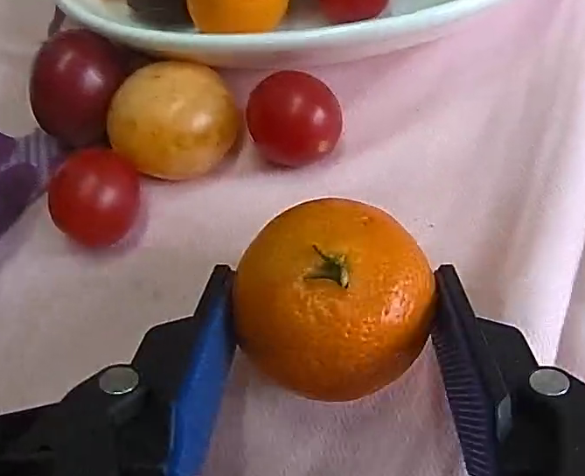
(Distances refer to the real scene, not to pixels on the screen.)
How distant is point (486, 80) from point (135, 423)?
0.530 feet

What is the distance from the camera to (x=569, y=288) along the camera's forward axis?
13.3 centimetres

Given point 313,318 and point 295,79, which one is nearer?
point 313,318

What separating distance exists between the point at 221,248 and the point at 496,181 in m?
0.086

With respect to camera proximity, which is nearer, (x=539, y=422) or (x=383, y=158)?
(x=539, y=422)

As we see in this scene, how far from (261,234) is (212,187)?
60mm

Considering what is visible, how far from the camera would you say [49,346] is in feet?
0.499

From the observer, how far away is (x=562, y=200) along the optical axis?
14.7 cm

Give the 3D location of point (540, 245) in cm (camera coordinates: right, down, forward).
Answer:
(7.0, 0.4, 14.2)

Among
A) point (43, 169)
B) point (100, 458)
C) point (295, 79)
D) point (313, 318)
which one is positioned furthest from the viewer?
point (43, 169)

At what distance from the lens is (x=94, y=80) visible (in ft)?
0.557

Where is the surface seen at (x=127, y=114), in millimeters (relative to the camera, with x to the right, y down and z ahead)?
(-52, -37, 160)

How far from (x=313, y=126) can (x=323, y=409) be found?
80mm

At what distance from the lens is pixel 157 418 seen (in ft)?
0.251

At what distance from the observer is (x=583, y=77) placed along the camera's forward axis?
0.558 ft

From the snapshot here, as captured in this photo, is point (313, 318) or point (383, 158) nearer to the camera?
point (313, 318)

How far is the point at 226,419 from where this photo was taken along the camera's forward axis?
0.135 m

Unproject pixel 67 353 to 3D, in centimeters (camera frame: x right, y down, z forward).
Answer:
(-6.7, 3.7, 15.0)

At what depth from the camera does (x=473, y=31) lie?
0.626ft

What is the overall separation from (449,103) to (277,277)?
10.4cm

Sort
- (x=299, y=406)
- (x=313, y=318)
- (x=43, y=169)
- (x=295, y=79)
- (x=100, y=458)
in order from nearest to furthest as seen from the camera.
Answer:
(x=100, y=458) < (x=313, y=318) < (x=299, y=406) < (x=295, y=79) < (x=43, y=169)

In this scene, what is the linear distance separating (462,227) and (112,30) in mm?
130

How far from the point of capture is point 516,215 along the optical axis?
0.149 m
